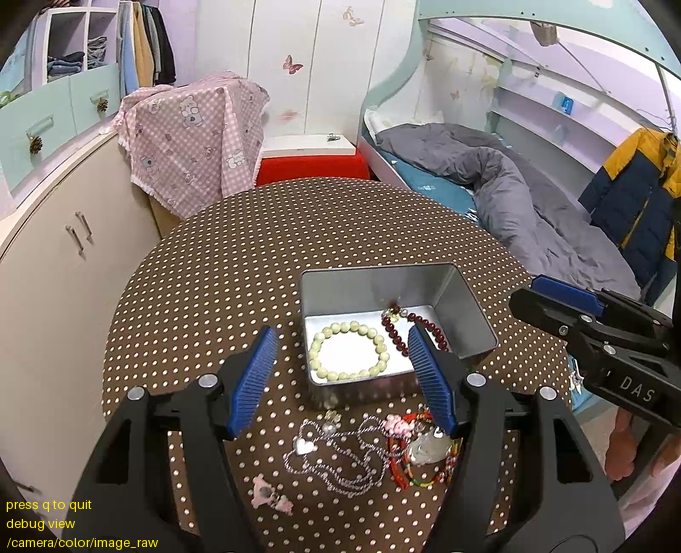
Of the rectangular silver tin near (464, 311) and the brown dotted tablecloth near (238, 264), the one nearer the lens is the rectangular silver tin.
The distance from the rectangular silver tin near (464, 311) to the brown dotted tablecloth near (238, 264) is 245 millimetres.
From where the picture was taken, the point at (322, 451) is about 162 millimetres away.
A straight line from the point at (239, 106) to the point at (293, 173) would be 560 millimetres long.
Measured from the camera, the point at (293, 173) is 1422 millimetres away.
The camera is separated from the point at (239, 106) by 903 millimetres.
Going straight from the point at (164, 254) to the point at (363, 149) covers 1613 millimetres.
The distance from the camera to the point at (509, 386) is 207 millimetres.
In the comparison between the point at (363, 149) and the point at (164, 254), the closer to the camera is the point at (164, 254).
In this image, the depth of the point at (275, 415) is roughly 179 millimetres.
